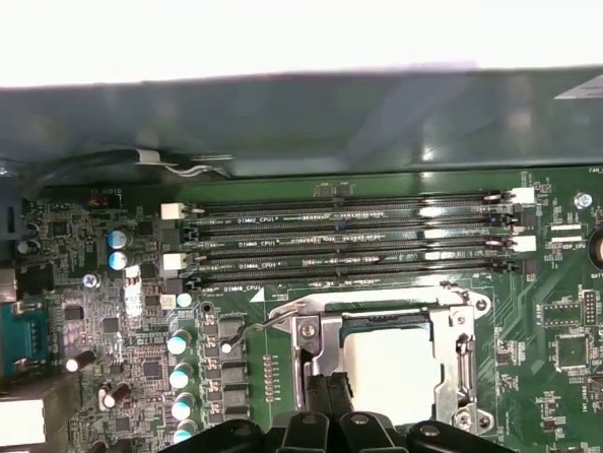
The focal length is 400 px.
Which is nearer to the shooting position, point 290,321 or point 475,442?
point 475,442

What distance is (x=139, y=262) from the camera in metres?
0.180

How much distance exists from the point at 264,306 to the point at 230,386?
0.126 feet

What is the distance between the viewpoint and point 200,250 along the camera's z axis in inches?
6.99

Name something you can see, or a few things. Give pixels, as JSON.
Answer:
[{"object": "grey case wall", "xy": [283, 118]}]

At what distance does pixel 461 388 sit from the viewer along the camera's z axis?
183 millimetres

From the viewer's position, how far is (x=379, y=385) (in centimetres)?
17.7

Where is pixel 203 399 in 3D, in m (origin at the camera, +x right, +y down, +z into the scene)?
(-0.045, 0.079, 0.181)

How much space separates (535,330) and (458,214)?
69 mm

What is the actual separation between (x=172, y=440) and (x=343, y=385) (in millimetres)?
95

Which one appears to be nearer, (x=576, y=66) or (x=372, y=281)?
(x=576, y=66)

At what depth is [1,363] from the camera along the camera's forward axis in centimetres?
16.3

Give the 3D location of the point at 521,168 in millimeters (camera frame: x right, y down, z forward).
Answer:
(102, -27, 186)

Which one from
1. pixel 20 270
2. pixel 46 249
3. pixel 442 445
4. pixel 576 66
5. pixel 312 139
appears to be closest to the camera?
pixel 576 66

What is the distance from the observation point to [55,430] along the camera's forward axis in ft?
0.523

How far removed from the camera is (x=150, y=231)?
0.180 metres

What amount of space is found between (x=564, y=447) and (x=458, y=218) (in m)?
0.125

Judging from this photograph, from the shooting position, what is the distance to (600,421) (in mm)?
192
